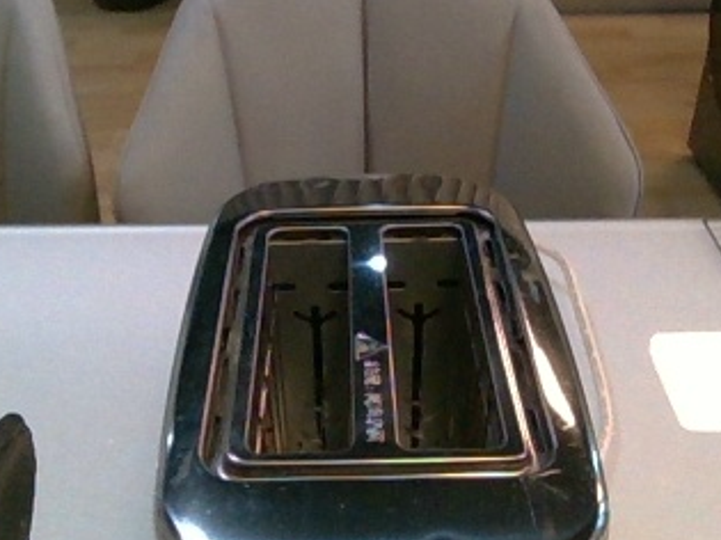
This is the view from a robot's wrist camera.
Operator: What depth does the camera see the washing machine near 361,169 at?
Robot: I can't answer that: there isn't a washing machine in the photo.
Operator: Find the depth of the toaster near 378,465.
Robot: 30.2 centimetres
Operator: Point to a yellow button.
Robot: No yellow button in view, so I can't say.
